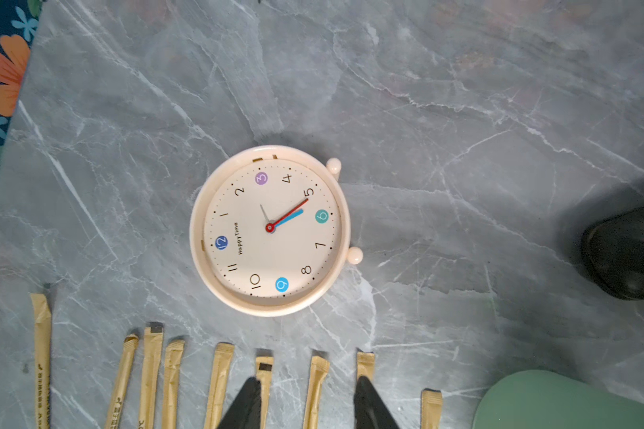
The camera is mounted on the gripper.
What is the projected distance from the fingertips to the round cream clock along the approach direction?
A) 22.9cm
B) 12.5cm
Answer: B
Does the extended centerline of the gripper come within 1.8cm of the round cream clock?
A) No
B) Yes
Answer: A
